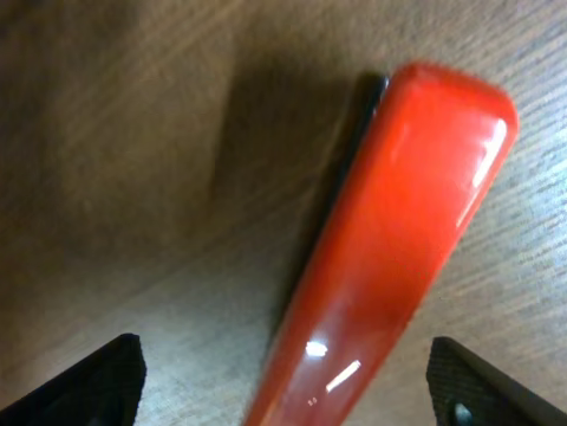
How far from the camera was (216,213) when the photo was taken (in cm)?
10.8

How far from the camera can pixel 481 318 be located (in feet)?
0.356

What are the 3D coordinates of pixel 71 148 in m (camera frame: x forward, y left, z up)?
(0.107, 0.059, 0.018)

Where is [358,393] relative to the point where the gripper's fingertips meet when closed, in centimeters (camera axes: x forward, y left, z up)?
(-0.9, -1.6, -0.6)

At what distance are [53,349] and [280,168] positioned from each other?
0.347 ft

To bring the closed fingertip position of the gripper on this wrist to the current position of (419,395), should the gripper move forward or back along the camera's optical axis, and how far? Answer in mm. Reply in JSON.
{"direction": "forward", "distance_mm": 26}

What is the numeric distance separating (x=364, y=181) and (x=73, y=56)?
0.084 meters

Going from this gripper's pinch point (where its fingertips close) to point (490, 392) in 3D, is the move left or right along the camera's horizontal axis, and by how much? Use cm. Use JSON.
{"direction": "right", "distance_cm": 3.6}

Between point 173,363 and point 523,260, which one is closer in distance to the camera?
point 523,260

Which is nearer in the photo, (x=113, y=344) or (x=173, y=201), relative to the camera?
(x=113, y=344)

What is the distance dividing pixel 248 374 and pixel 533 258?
9.2 cm

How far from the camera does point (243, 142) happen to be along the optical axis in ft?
0.328

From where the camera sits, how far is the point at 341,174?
3.92 inches

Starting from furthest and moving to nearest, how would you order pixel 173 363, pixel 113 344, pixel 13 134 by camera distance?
pixel 173 363 → pixel 13 134 → pixel 113 344

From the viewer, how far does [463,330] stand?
11.1 cm

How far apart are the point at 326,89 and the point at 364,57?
0.011 meters

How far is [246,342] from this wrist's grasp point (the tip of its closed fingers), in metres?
0.031

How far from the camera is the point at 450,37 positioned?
0.085 m

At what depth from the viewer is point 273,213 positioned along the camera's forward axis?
0.348 ft

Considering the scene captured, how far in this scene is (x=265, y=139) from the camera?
0.325ft

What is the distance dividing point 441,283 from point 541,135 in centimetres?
4.5

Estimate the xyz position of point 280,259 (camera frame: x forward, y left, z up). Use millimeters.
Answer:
(111, 1, -13)

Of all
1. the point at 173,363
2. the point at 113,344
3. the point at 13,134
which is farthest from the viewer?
the point at 173,363

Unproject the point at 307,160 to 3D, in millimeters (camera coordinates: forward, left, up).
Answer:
(99, -6, 14)

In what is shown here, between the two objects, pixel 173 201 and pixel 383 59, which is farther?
pixel 173 201

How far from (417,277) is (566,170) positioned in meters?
0.055

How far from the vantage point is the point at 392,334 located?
0.247 feet
